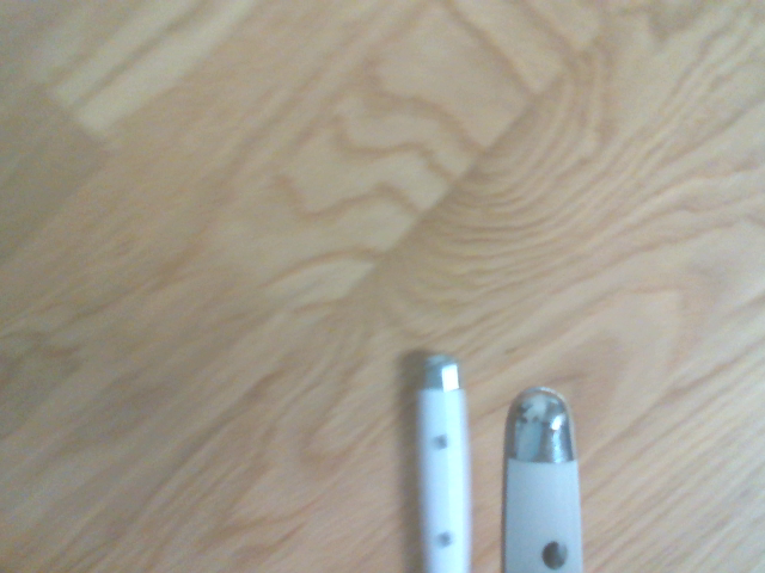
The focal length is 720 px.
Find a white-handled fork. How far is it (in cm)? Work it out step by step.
Pixel: (442, 478)
Edge pixels: (417, 464), (470, 463)
Apparent size = sqrt((470 - 417)^2 + (464 - 463)^2) = 53 px
Physical size ≈ 1.9 cm
Distance = focal length * physical size / apparent size = 720 * 1.9 / 53 = 25.8 cm
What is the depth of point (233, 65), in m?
0.29
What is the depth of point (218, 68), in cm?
28.5
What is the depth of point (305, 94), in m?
0.29
